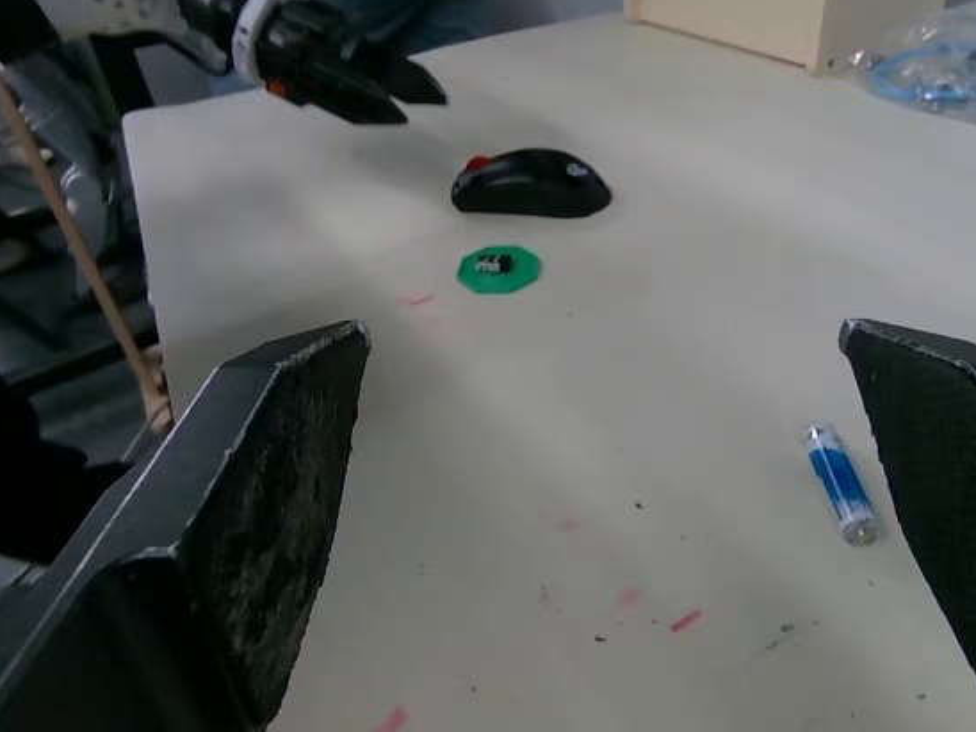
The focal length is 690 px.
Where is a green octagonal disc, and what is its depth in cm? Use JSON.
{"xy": [496, 269], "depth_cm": 39.1}
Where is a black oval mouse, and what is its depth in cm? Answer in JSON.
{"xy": [547, 184], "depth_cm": 44.2}
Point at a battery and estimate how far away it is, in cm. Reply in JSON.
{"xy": [861, 526], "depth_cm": 23.1}
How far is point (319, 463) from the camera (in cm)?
8.0
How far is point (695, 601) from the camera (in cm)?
21.8
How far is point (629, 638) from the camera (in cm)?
21.0
